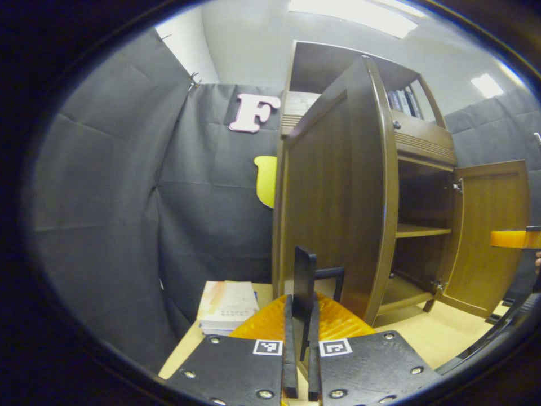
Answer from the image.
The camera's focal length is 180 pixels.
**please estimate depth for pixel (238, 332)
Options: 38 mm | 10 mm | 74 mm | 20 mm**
74 mm

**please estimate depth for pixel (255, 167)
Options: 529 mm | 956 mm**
956 mm

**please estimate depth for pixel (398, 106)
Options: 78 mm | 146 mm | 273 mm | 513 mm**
513 mm

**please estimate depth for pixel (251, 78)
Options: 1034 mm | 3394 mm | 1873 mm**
1873 mm

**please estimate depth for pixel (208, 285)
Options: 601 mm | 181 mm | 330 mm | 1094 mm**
601 mm

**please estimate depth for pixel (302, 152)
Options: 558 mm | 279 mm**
279 mm

